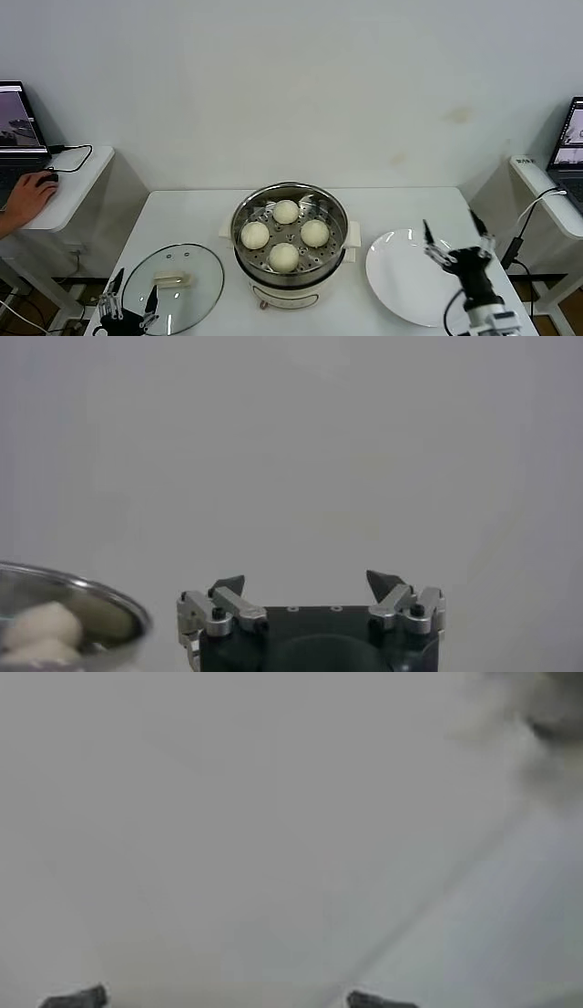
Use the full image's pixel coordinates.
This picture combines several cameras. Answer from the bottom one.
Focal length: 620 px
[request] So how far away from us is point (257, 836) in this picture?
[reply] ~70.8 centimetres.
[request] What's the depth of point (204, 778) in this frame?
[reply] ~69.9 centimetres.
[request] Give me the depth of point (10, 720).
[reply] ~68.7 centimetres.
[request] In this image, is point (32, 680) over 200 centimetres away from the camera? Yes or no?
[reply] No.
